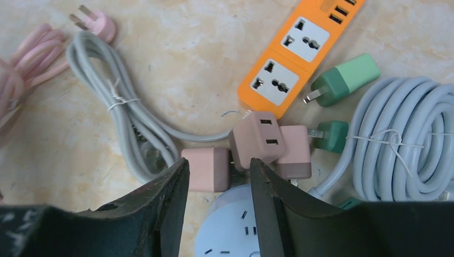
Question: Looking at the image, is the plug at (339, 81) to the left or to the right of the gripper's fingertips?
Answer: Right.

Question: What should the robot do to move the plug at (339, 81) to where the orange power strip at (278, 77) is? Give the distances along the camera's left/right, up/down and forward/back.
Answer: Left 4.9 cm, up 0.7 cm and forward 1.6 cm.

